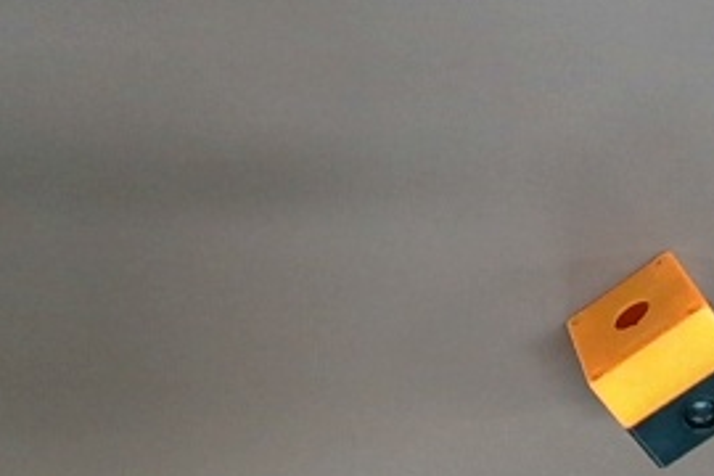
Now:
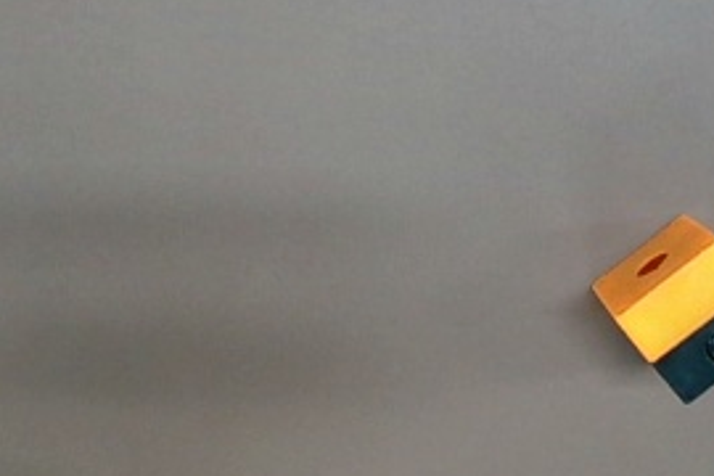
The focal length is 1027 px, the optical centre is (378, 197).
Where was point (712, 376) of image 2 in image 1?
[690, 442]
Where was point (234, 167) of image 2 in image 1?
[180, 198]
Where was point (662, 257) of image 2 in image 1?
[642, 308]
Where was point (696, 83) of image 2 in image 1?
[691, 113]
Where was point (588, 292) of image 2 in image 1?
[562, 328]
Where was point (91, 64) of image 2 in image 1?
[17, 86]
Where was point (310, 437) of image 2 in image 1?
[269, 468]
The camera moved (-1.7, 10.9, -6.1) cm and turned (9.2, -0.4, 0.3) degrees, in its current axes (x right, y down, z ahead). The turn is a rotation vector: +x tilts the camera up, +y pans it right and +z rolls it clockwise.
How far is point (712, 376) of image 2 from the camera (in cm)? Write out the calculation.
Same point in image 1: (690, 442)
Lens distortion: small
Without the rotation = (690, 442) rotated by (-9.2, 0.4, -0.3) degrees = (717, 624)
Shift in y = 624 - 376 = 248 px
Pixels from centre = 624 - 197 = 427 px
Depth = (focal length * move down - pixels from centre * move ahead) / shift = (1027 * 10.9 - 427 * (-6.1)) / 248 = (11194.3 - (-2604.7)) / 248 = 13799 / 248 = 55.6 cm
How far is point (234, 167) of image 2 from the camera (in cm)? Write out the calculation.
Same point in image 1: (180, 198)
Lens distortion: small
Without the rotation = (180, 198) rotated by (-9.2, 0.4, -0.3) degrees = (185, 365)
Shift in y = 365 - 167 = 198 px
Pixels from centre = 365 - 197 = 168 px
Depth = (focal length * move down - pixels from centre * move ahead) / shift = (1027 * 10.9 - 168 * (-6.1)) / 198 = (11194.3 - (-1024.8)) / 198 = 12219.1 / 198 = 61.7 cm
